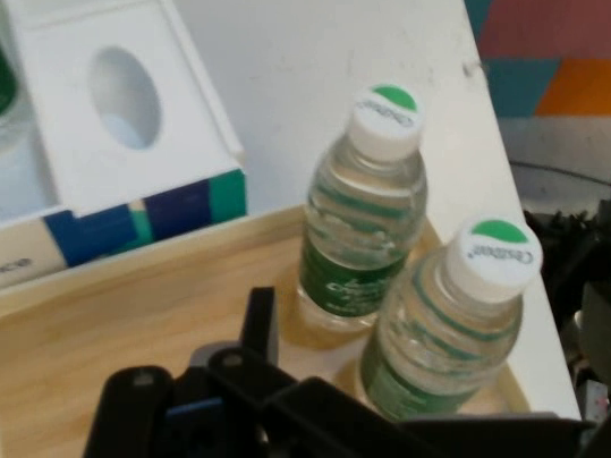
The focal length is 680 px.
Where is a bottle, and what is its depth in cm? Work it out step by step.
Pixel: (368, 192)
Edges: (308, 195), (422, 221)
Size in pixels = sqrt((422 - 308)^2 + (221 - 195)^2) = 117 px
Real size: about 5.6 cm
Distance from the camera = focal length * real size / size in pixels = 680 * 5.6 / 117 = 32.5 cm
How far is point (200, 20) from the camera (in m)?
0.570
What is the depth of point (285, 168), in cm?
49.7
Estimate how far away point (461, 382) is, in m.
0.297
